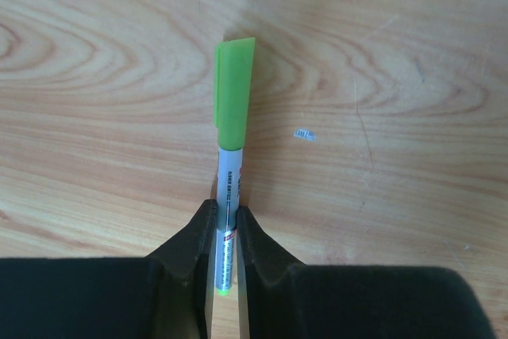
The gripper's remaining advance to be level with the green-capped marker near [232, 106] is 1.4 cm.
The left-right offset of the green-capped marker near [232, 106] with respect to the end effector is 0.2 cm right.
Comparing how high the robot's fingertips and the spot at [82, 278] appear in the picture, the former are higher.
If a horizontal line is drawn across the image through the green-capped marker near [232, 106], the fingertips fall below it.
